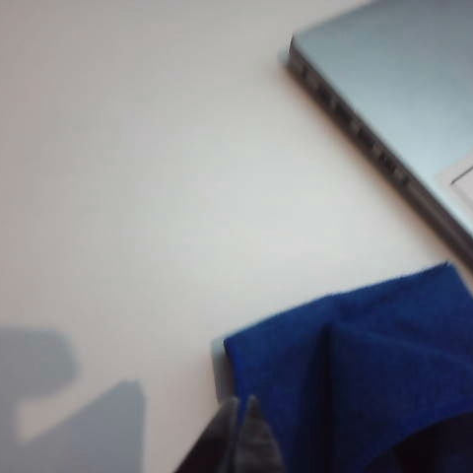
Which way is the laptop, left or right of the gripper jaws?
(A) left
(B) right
B
